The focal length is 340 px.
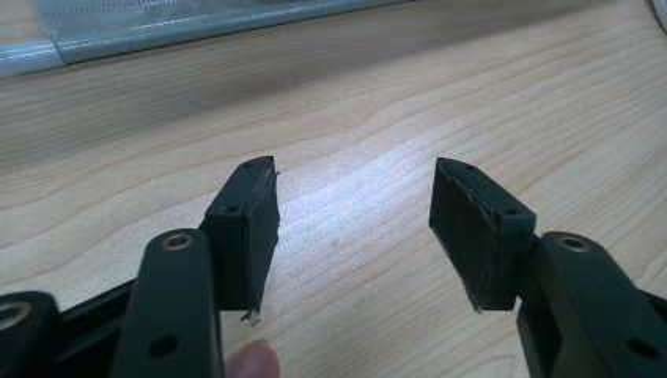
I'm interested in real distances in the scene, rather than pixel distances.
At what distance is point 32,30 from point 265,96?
0.339ft

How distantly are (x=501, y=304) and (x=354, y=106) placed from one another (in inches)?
4.85

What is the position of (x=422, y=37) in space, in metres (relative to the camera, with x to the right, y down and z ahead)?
(0.057, -0.098, 0.218)

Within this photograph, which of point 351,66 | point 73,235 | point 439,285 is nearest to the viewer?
point 73,235

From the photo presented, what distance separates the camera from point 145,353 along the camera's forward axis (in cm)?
4.8

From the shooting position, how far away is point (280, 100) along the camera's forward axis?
16.8cm

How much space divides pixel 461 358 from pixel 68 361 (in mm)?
128

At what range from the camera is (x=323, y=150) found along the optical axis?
0.529 ft

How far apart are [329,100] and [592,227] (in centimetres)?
15.6

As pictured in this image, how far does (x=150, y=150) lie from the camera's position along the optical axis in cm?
14.0

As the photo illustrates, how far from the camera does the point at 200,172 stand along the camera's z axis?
0.463 ft

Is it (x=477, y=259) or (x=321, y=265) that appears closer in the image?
(x=477, y=259)

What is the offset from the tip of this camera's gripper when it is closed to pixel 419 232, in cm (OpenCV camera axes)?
(3.4, 2.4, 4.7)

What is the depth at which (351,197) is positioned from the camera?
0.154 m

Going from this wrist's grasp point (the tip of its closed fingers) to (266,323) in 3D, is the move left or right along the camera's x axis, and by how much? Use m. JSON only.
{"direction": "left", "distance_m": 0.029}

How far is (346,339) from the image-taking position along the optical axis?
0.416ft

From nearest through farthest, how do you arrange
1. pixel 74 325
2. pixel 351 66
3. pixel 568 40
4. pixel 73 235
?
pixel 74 325
pixel 73 235
pixel 351 66
pixel 568 40

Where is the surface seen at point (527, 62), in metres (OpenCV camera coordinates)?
(0.135, -0.088, 0.236)

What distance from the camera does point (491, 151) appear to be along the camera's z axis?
0.188 metres

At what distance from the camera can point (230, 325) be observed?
117 millimetres

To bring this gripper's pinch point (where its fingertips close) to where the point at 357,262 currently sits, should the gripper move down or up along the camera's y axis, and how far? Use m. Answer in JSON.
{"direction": "down", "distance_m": 0.035}

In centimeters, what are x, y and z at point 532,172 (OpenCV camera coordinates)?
(11.1, -0.9, 18.9)

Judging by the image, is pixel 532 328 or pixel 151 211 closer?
pixel 532 328

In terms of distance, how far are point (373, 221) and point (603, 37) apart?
279mm

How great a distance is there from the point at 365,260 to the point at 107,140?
116 millimetres

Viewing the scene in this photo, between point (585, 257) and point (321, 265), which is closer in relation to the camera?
point (585, 257)

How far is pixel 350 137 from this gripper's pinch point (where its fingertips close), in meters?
0.064
